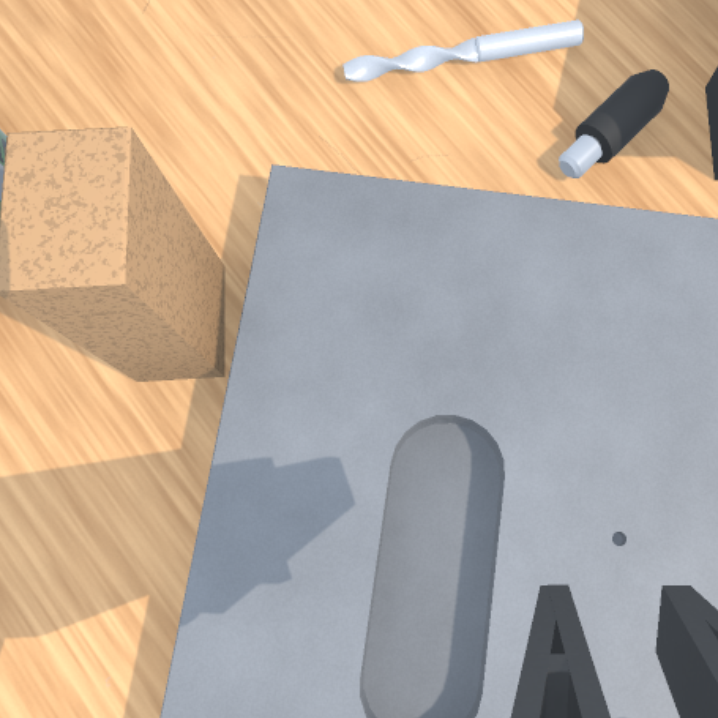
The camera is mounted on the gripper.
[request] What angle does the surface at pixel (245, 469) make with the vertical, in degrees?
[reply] 90
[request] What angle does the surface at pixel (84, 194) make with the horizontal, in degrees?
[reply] 0
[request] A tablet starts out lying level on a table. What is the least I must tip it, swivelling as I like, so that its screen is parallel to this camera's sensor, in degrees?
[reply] 17
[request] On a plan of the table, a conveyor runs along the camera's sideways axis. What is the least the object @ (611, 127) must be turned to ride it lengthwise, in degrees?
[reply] 44
